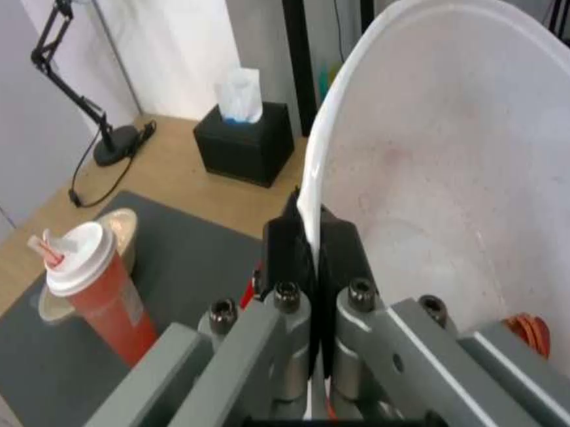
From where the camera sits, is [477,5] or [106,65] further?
[106,65]

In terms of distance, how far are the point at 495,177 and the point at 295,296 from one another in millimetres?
163

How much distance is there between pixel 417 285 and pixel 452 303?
2.4 centimetres

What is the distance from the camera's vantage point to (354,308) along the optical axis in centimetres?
8.5

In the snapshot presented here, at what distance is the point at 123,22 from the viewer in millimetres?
962

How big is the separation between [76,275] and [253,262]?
0.29 meters

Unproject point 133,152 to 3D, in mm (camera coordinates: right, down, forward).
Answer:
(-461, -139, 943)

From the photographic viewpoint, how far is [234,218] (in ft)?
2.23

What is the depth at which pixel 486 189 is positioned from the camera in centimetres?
19.4

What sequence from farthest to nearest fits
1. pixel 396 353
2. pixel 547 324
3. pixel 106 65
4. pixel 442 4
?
pixel 106 65
pixel 547 324
pixel 442 4
pixel 396 353

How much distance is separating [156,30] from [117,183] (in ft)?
1.15

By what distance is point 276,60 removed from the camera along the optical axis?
0.91 m

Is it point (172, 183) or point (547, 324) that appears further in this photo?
point (172, 183)

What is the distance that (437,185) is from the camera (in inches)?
7.80

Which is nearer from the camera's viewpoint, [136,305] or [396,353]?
[396,353]

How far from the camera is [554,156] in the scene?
171 millimetres

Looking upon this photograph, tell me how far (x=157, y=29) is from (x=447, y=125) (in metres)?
0.92

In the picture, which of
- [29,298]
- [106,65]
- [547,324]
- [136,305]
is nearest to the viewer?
[547,324]

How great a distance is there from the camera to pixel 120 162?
93.6 centimetres

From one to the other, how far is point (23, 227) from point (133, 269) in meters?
0.45

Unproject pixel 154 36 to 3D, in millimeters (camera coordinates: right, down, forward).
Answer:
(-384, -392, 915)

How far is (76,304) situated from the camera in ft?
1.33

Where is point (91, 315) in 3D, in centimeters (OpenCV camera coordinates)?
(-26.2, 10.3, 41.7)
